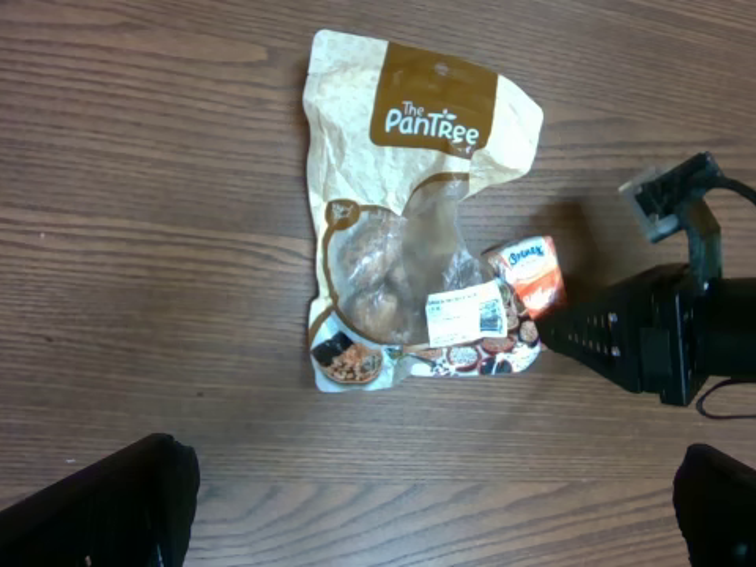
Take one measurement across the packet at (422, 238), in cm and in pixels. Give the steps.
Physical size: about 19.6 cm
Endpoints: (422, 51), (422, 375)
Apparent size = 375 - 51 = 324 px
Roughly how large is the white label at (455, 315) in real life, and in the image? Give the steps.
Physical size: about 4.6 cm
Endpoints: (428, 320), (502, 307)
Apparent size = sqrt((502 - 428)^2 + (320 - 307)^2) = 75 px
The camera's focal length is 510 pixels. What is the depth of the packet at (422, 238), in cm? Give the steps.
Depth = focal length * physical size / apparent size = 510 * 19.6 / 324 = 30.9 cm
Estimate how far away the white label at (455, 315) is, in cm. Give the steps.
Depth = focal length * physical size / apparent size = 510 * 4.6 / 75 = 31.3 cm
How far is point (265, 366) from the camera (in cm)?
33.0
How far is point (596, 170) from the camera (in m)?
0.391
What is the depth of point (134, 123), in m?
0.311
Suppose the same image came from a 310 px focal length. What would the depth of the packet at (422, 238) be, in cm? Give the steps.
Depth = focal length * physical size / apparent size = 310 * 19.6 / 324 = 18.8 cm
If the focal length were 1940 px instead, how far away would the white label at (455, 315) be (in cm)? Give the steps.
Depth = focal length * physical size / apparent size = 1940 * 4.6 / 75 = 119.0 cm
